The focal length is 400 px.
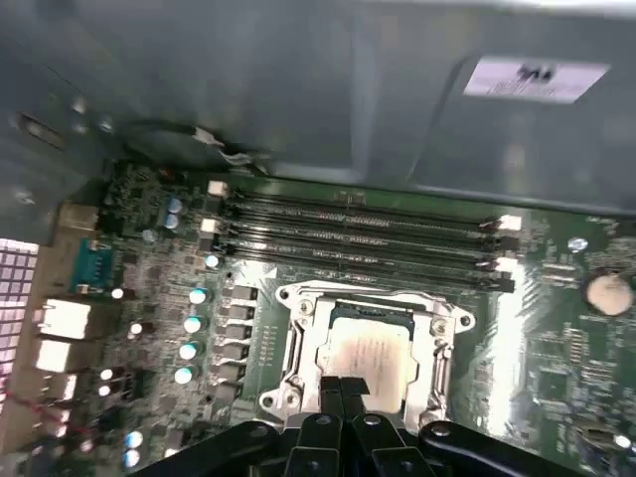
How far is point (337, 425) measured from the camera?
0.11 meters

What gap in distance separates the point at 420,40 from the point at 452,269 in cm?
13.7

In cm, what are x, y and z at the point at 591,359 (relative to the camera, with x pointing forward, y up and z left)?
(19.6, -5.8, -13.9)

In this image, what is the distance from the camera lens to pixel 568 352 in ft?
0.65

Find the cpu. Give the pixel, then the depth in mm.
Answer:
(370, 350), 199 mm

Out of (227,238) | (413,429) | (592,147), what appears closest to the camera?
(592,147)

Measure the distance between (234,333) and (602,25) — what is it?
0.19 metres

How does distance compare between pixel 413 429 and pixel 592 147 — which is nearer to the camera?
pixel 592 147

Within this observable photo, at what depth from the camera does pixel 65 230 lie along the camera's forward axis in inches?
8.08

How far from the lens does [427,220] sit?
0.21 m

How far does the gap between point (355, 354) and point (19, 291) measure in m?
0.16

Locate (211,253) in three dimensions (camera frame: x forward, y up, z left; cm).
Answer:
(21.7, -0.5, 5.8)

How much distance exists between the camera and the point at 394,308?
0.20 meters

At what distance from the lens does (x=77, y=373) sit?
0.671 feet

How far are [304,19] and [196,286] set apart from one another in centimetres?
16.2

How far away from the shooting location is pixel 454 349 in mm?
203

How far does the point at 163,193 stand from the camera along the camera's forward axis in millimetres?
230

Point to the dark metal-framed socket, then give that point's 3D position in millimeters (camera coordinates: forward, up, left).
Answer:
(295,333), at (208, -47, 11)

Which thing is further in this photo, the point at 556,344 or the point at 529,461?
the point at 556,344
